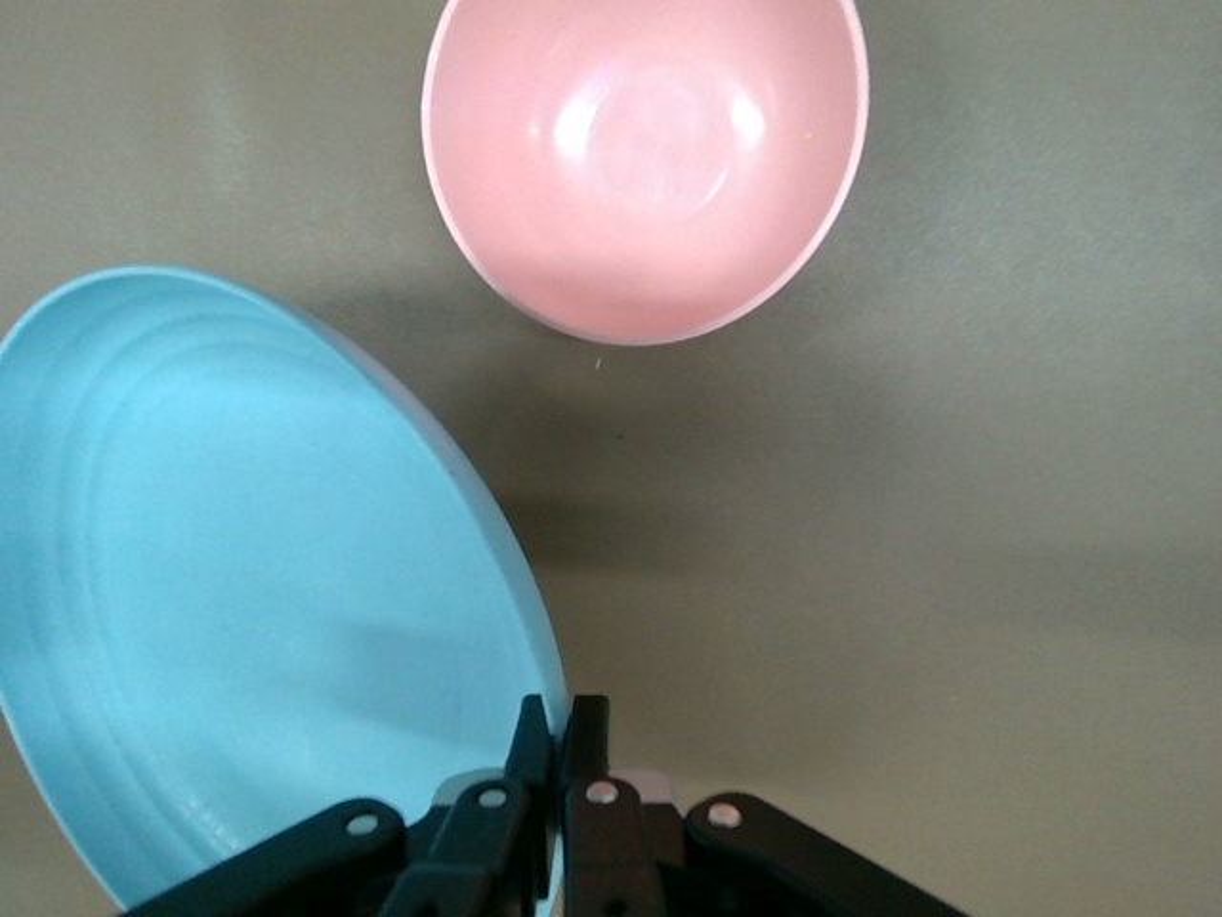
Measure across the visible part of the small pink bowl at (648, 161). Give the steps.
Physical size ≈ 13.2 cm
Edge pixels: (428, 172), (856, 172)
Apparent size = 856 - 428 = 428 px
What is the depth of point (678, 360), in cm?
29.1
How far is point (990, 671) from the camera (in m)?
0.29
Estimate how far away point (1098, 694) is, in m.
0.29
